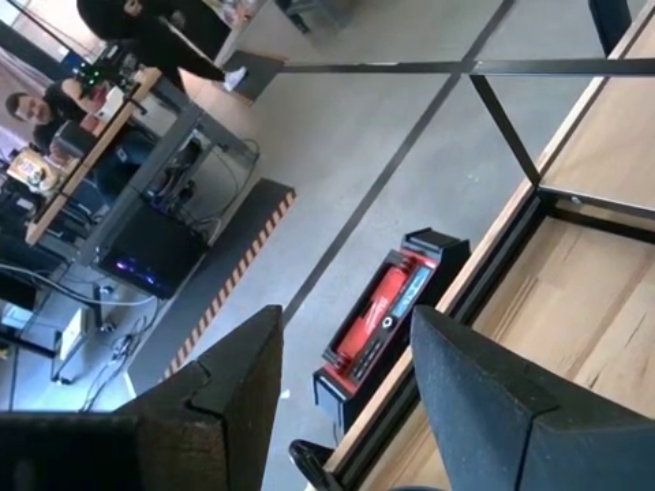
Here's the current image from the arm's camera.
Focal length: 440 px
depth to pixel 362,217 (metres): 2.05
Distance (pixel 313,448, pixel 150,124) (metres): 3.09
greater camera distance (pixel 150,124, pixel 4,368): pixel 4,368
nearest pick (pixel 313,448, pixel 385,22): pixel 313,448
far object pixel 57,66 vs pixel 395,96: pixel 57,66
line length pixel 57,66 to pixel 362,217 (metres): 3.12
